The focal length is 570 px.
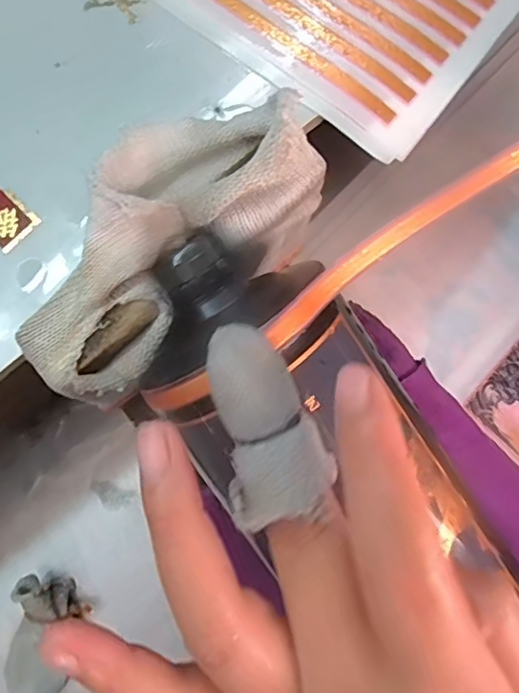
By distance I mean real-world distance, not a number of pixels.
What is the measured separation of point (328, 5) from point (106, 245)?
0.151m

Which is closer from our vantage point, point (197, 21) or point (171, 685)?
point (171, 685)

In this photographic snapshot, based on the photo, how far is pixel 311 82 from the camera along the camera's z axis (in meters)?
0.224

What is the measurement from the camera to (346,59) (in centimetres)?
22.7

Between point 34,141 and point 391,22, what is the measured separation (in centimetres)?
16.3

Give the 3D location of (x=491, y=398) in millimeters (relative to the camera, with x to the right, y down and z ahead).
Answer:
(130, 25, 335)

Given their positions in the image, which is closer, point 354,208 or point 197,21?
point 197,21

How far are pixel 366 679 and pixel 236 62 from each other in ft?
0.707

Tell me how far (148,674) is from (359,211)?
0.885 ft

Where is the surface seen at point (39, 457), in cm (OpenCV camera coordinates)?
(-12.1, 5.6, 31.8)

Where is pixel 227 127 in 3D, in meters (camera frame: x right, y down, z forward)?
(-0.012, -0.081, 0.195)

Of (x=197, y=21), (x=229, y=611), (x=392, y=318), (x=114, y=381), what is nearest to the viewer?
(x=229, y=611)

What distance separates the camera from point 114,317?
0.188 m

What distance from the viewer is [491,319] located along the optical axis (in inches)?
13.59

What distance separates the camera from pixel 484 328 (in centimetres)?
34.4

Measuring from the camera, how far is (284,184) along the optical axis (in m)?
0.197

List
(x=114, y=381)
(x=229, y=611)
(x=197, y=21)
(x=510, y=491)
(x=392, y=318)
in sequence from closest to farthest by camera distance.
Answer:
(x=229, y=611), (x=114, y=381), (x=197, y=21), (x=510, y=491), (x=392, y=318)

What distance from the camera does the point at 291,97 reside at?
0.179 m

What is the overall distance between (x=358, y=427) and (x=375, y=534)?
0.024m

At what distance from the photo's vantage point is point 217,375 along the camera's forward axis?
0.521 ft

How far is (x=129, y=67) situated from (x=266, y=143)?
0.091 m

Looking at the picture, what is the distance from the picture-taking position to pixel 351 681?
0.525 ft

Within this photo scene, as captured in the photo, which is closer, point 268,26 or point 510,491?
point 268,26
